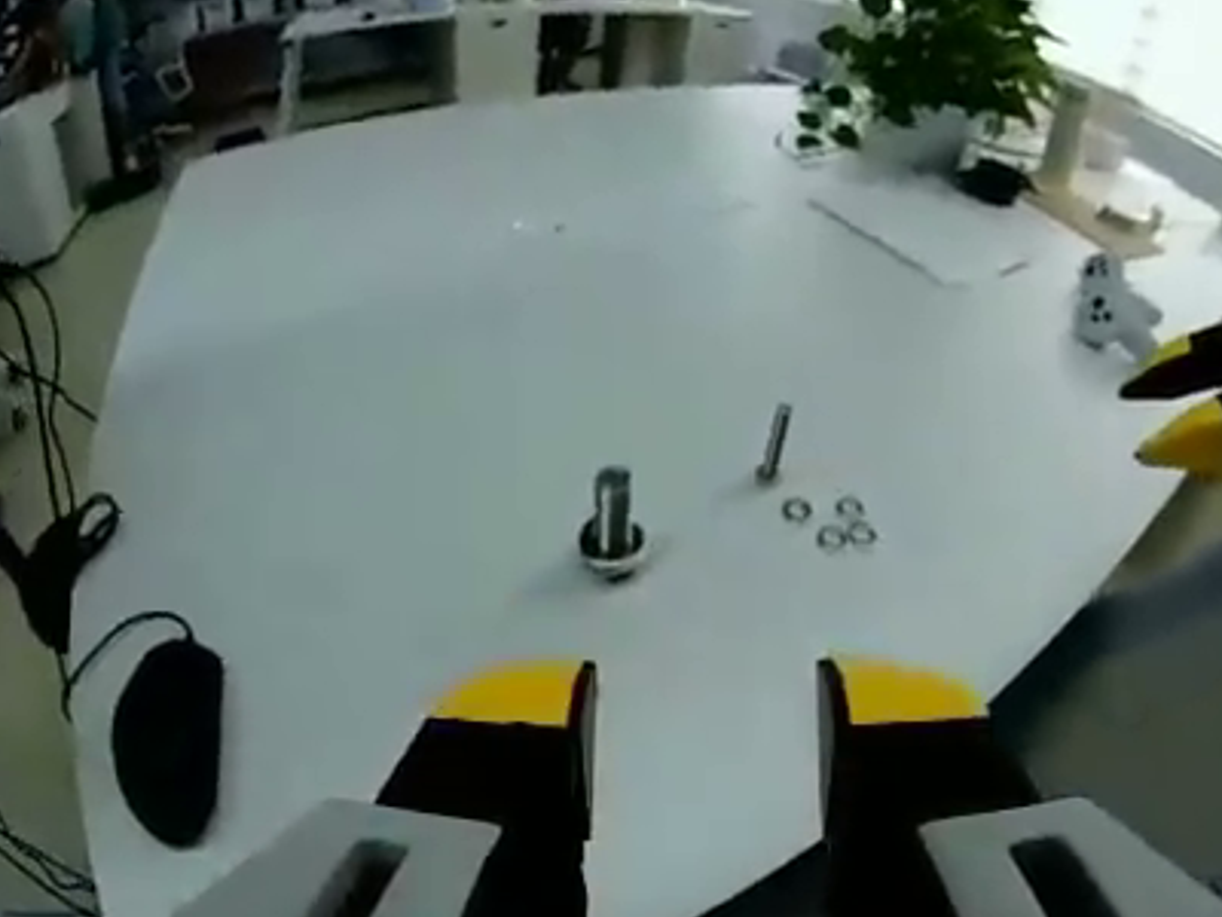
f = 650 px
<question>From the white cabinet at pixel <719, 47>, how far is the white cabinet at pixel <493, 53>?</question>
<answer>around 1.227 m</answer>
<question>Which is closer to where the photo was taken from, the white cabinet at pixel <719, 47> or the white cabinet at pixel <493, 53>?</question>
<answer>the white cabinet at pixel <493, 53></answer>
